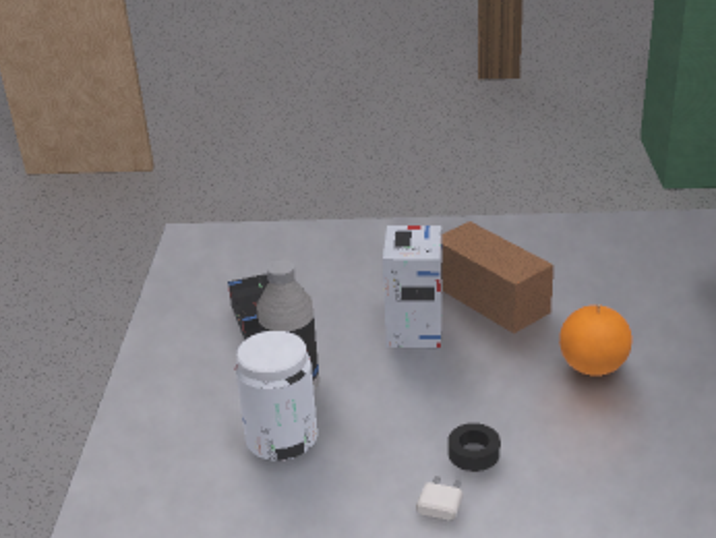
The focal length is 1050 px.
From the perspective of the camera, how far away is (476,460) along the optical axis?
108.1 cm

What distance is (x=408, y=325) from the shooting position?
1.26 metres

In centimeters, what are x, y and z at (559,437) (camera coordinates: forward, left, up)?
(112.6, -21.9, -18.4)

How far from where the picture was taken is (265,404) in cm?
107.4

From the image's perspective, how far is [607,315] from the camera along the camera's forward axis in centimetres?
118.5

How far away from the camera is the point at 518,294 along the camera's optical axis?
126.7cm

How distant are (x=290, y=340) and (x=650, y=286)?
535mm

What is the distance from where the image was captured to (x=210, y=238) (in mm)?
1534

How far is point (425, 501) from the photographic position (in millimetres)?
1032

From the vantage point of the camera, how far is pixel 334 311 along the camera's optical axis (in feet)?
4.46

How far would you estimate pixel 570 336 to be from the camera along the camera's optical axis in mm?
1187

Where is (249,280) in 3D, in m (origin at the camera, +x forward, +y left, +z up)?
(1.360, 0.140, -0.015)

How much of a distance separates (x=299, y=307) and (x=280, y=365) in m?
0.11

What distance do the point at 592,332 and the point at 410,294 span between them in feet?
0.71

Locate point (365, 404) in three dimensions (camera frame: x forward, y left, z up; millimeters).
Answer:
(1193, -8, -155)
